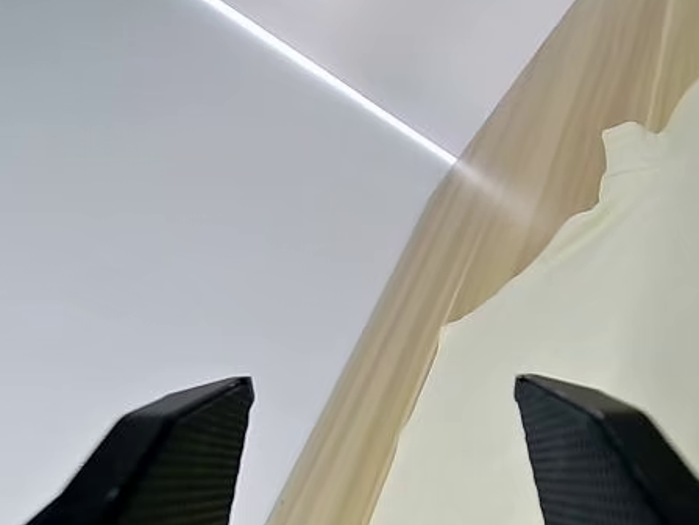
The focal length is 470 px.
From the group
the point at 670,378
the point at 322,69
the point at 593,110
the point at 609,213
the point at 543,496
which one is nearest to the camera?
the point at 543,496

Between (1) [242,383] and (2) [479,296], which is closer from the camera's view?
(1) [242,383]

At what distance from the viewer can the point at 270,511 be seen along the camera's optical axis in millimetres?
602

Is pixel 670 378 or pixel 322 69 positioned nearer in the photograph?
pixel 670 378

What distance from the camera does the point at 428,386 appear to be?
0.44 metres

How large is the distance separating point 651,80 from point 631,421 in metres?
0.41

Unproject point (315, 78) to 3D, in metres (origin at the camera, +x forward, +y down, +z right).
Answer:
(0.981, -0.348, -0.063)

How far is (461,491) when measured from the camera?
0.29 m

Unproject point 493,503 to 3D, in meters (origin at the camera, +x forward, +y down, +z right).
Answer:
(0.255, 0.140, 0.084)

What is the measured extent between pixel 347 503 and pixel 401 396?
122 millimetres

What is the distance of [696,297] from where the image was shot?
0.21 m

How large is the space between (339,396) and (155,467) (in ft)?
2.07

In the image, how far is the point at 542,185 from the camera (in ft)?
1.57

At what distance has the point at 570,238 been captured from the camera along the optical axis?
349 mm

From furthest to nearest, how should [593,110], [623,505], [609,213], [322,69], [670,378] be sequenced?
[322,69], [593,110], [609,213], [670,378], [623,505]

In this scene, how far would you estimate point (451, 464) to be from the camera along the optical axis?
32.3cm

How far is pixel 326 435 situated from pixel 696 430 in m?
0.50

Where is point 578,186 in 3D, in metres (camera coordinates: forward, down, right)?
(0.399, -0.062, 0.190)

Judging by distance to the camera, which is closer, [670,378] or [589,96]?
[670,378]

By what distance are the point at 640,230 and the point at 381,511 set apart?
28.7 centimetres

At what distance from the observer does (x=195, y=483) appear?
7.1 centimetres

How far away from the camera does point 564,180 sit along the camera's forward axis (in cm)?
43.3

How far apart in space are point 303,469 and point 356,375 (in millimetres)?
147
